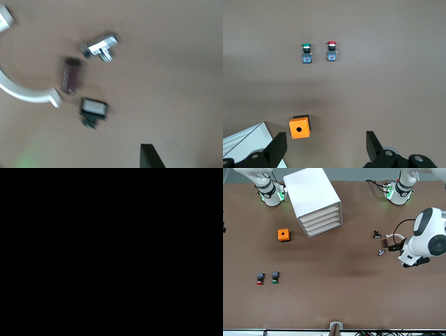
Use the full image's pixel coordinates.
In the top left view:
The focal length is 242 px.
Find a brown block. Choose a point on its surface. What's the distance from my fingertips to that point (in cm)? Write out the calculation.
Where the fingertips would meet: at (69, 157), depth ≈ 16.4 cm
Brown block: at (71, 74), depth ≈ 41.3 cm
Ahead = object depth − fingertip depth = 41.3 − 16.4 = 24.9 cm
Right of the fingertips ≈ -1.2 cm
Down from the fingertips ≈ -4.7 cm
Total distance = √(ahead² + right² + down²) = √(24.9² + (-1.2)² + (-4.7)²) = 25.4 cm
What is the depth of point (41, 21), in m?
0.393
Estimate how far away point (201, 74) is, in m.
0.404
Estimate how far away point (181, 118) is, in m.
0.458
